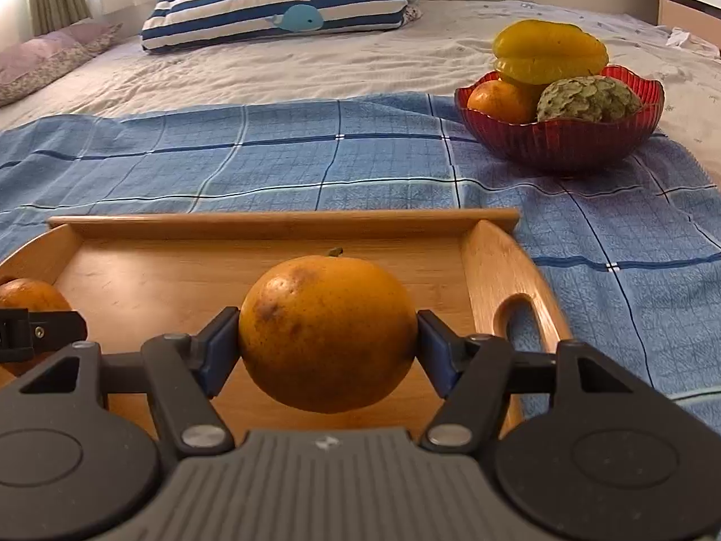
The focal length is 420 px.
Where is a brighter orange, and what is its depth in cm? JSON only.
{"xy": [328, 323], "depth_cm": 11.1}
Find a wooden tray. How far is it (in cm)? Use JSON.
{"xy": [277, 218], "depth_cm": 28.5}
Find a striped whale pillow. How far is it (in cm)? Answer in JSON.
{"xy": [277, 5], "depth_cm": 87.2}
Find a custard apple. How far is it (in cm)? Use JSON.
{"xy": [589, 98], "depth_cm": 28.9}
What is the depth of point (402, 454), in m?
0.053
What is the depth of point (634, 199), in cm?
28.9
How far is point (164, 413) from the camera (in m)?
0.062
